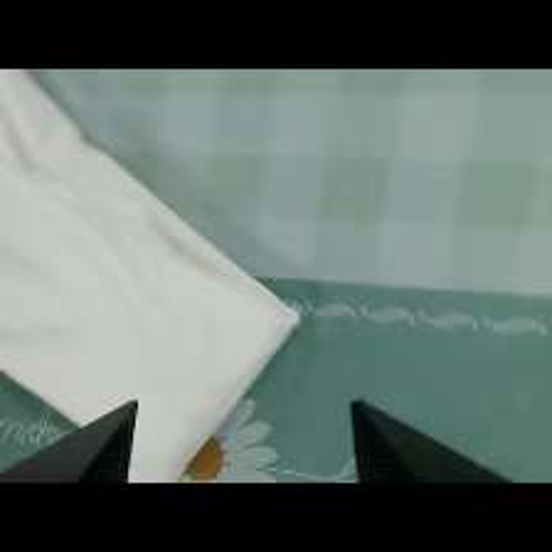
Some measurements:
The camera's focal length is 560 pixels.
Query: Give me the depth of pixel (252, 151). (in cm)
Result: 37.4
Query: Based on this photo, what's the distance between pixel (287, 154) and pixel (294, 94) (cm)?
Result: 3.7
Query: I'd like the distance from the camera to pixel (230, 223). (in cm)
Result: 38.3
Query: So how far away from us is pixel (178, 141) in this picture (cm)?
Result: 39.1
Query: Which one's further back, pixel (149, 227) or pixel (489, 430)?
Result: pixel (149, 227)
Query: Work out how far pixel (252, 151) is from pixel (230, 223). (in cm)
Result: 4.9
